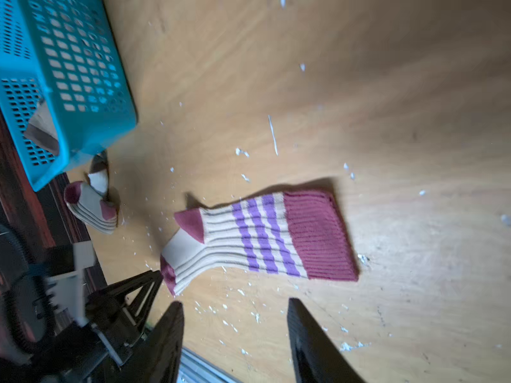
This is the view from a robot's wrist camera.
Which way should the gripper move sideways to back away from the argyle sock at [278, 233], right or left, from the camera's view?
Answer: left
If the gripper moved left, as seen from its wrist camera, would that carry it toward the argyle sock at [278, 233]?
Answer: no
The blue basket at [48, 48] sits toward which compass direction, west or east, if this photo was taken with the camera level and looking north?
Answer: west
